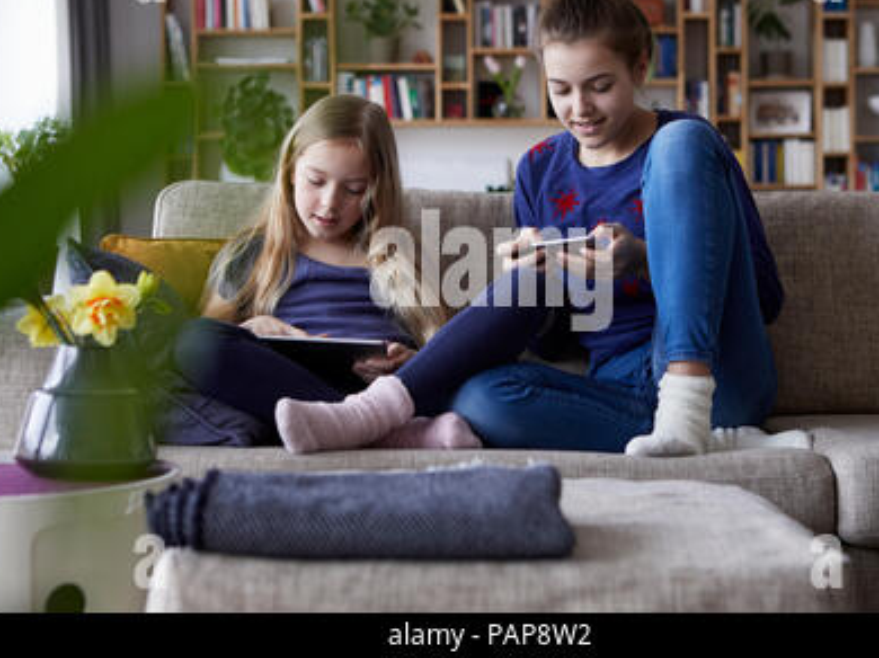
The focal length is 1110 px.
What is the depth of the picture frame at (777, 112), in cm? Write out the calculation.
Edge pixels: (749, 112), (812, 112)
Physical size ≈ 32.6 cm
Apparent size = 812 - 749 = 63 px
Depth = focal length · physical size / apparent size = 1110 · 32.6 / 63 = 574.4 cm
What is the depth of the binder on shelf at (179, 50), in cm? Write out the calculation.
Edge pixels: (171, 12), (182, 80)
Physical size ≈ 34.5 cm
Apparent size = √((182 - 171)² + (80 - 12)²) = 69 px
Depth = focal length · physical size / apparent size = 1110 · 34.5 / 69 = 555.0 cm
